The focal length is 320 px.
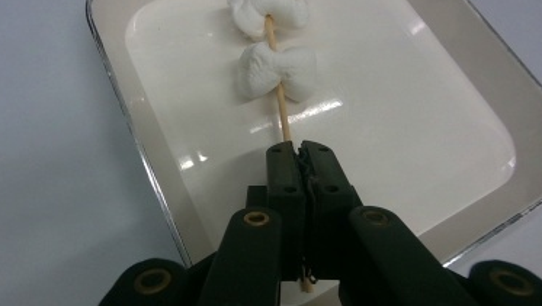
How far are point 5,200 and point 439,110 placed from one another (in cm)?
16.8

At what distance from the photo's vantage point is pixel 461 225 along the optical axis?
11.9cm

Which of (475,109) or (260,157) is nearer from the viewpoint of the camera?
(260,157)

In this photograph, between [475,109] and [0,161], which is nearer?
[0,161]

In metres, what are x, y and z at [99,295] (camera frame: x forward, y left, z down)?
(0.095, 0.053, 0.044)

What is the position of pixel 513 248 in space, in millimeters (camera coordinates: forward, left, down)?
(120, -93, 37)

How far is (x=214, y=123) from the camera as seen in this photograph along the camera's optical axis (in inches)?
4.77

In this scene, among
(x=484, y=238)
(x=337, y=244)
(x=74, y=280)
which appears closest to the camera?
(x=337, y=244)

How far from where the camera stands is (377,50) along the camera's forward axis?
0.145m

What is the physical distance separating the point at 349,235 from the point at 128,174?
0.081 meters

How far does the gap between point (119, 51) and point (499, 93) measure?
158 mm

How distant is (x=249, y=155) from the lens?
0.387ft

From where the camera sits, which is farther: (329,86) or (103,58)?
(329,86)

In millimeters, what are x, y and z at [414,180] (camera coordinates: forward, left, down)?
(123, -56, 11)

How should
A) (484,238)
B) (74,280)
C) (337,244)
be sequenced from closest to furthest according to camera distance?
1. (337,244)
2. (74,280)
3. (484,238)

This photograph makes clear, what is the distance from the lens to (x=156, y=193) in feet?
0.325

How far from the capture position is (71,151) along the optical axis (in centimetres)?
11.1

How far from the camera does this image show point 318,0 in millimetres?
152

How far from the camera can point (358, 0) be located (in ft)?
0.510

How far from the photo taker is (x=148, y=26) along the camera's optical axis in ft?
0.437

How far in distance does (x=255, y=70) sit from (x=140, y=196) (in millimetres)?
60

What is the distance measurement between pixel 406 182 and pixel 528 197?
5.3 cm

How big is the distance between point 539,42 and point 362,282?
179mm
